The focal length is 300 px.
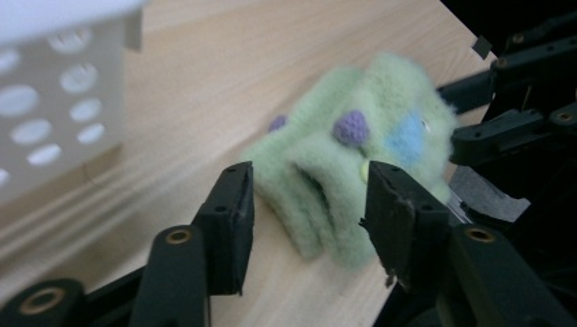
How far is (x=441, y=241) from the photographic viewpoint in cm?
6.9

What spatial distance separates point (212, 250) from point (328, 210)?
2.97 inches

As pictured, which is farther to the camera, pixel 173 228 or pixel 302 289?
pixel 302 289

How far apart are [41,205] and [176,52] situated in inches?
3.92

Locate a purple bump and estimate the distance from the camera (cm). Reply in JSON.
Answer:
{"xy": [351, 127], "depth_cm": 13.0}

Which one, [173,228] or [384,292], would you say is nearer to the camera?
[173,228]

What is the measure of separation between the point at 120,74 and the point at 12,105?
1.09 inches

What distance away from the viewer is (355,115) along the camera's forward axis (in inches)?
5.22

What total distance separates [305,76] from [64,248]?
160mm

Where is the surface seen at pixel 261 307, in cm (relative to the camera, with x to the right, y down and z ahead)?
(-1.1, 6.0, 12.4)

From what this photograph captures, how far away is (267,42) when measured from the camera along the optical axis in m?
0.20

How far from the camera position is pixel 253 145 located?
15.1 cm

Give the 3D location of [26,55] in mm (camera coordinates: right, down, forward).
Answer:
(-55, -23, 62)

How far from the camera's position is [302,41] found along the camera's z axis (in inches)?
8.53

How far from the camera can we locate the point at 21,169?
0.302ft

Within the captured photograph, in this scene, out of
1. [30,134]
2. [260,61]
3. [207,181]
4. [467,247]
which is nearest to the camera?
[467,247]

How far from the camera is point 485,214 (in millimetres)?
1195

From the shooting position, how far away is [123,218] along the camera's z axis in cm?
11.7
